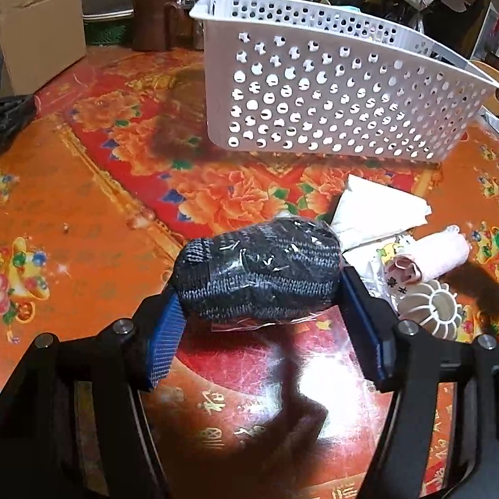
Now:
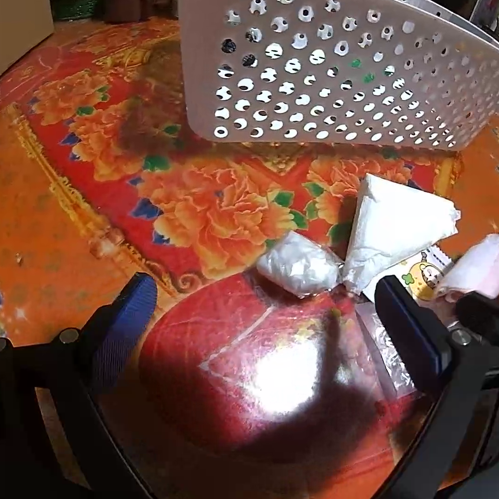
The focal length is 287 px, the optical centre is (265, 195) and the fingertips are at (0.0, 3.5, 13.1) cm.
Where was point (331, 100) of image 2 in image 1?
[317, 117]
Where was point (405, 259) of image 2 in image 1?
[379, 239]
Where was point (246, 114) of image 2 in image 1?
[253, 128]
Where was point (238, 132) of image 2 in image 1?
[246, 143]
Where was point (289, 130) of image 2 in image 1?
[286, 142]
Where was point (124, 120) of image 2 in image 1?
[155, 132]
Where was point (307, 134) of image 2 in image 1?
[301, 145]
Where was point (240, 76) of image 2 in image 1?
[248, 100]
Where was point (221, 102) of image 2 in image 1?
[234, 120]
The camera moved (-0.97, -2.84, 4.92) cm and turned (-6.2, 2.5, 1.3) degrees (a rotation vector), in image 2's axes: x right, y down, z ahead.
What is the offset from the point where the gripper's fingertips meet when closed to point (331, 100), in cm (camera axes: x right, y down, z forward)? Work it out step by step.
Same point in image 1: (317, 117)
Lens distortion: small
With the camera's turn undone = (317, 117) rotated by (6.2, -2.5, -1.3) degrees = (304, 82)
Parallax in x = 304 - 331 = -27 px
Pixels from centre = 304 - 265 = 39 px
Depth = (focal length * move right - pixels from centre * move ahead) / parallax = (287 * (-0.97) - 39 * 4.92) / (-27) = (-278.39 - 191.88) / (-27) = -470.27 / (-27) = 17.4 cm
Right of the camera ≈ 4.2 cm
Down from the camera ≈ -6.1 cm
Offset = (right, down, depth) - fingertips = (4.2, -6.1, 17.4) - (0.0, 3.5, 13.1) = (4.2, -9.6, 4.3) cm
Between the fingers? no
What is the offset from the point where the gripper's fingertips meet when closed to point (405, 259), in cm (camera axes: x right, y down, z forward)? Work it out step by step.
Same point in image 1: (379, 239)
Lens distortion: too large to triangulate
Depth ≈ 15.3 cm
Right of the camera ≈ 8.3 cm
Down from the camera ≈ 3.8 cm
Offset = (right, down, depth) - fingertips = (8.3, 3.8, 15.3) - (0.0, 3.5, 13.1) = (8.3, 0.3, 2.2) cm
Between the fingers? no
